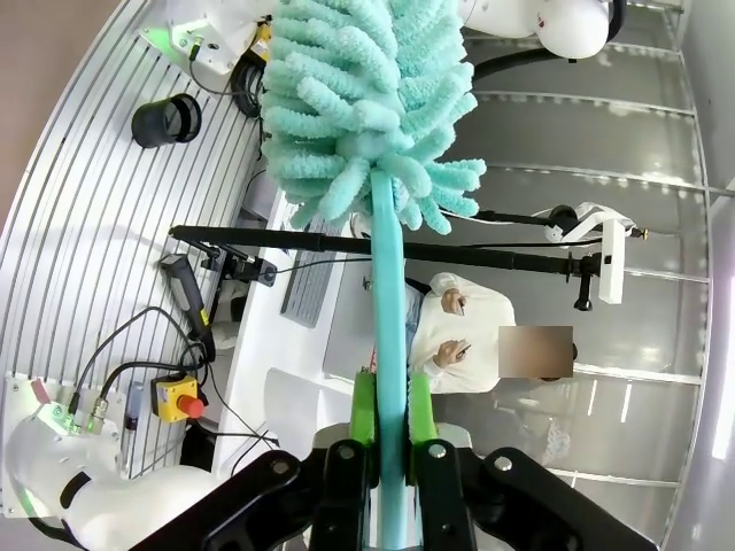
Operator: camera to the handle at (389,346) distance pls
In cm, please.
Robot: About 12.2 centimeters
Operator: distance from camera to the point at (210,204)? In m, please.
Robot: About 0.803 meters
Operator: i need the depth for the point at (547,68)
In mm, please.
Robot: About 2586 millimeters
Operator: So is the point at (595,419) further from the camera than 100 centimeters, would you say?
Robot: Yes
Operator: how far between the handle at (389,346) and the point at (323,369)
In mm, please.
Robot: About 978 millimeters
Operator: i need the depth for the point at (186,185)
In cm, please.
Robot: About 74.1 centimeters
